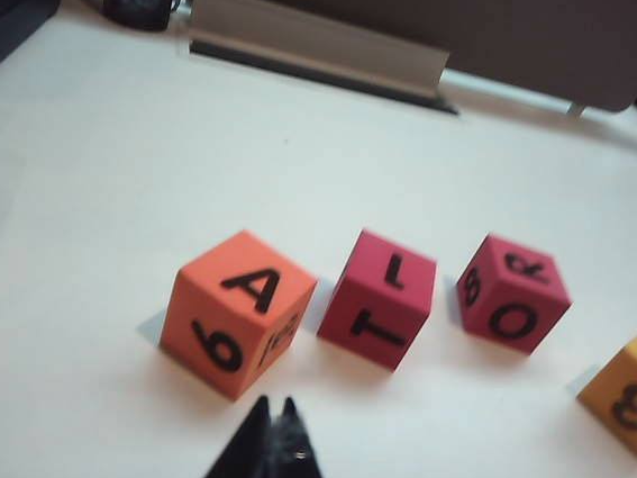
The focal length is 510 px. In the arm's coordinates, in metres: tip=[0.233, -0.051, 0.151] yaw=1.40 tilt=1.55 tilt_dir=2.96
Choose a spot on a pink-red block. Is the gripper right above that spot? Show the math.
Pink-red block: pixel (510, 287)
Spot straight below the gripper: below the picture
Error right in the picture ≈ 0.152 m
Error up in the picture ≈ 0.193 m
Picture right, in the arm's axes = (cos(yaw), sin(yaw)) = (cos(1.40), sin(1.40)) = (0.170, 0.985)
Picture up, in the arm's axes = (-sin(yaw), cos(yaw)) = (-0.985, 0.170)
Move = error right × picture right + error up × picture up = 0.152 × (0.170, 0.985) + 0.193 × (-0.985, 0.170) = (-0.164, 0.183) m
New position = tip + move = (0.233, -0.051) + (-0.164, 0.183) = (0.069, 0.132) m
Distance to move = √((-0.164)² + 0.183²) = 0.246 m
Lined up (within 0.02 m)? 0.246 ≥ 0.02, so no
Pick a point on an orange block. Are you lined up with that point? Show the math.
Orange block: pixel (630, 394)
Spot straight below the gripper: below the picture
Error right in the picture ≈ 0.228 m
Error up in the picture ≈ 0.148 m
Picture right, in the arm's axes = (cos(yaw), sin(yaw)) = (cos(1.40), sin(1.40)) = (0.170, 0.985)
Picture up, in the arm's axes = (-sin(yaw), cos(yaw)) = (-0.985, 0.170)
Move = error right × picture right + error up × picture up = 0.228 × (0.170, 0.985) + 0.148 × (-0.985, 0.170) = (-0.107, 0.250) m
New position = tip + move = (0.233, -0.051) + (-0.107, 0.250) = (0.126, 0.199) m
Distance to move = √((-0.107)² + 0.250²) = 0.272 m
Lined up (within 0.02 m)? 0.272 ≥ 0.02, so no
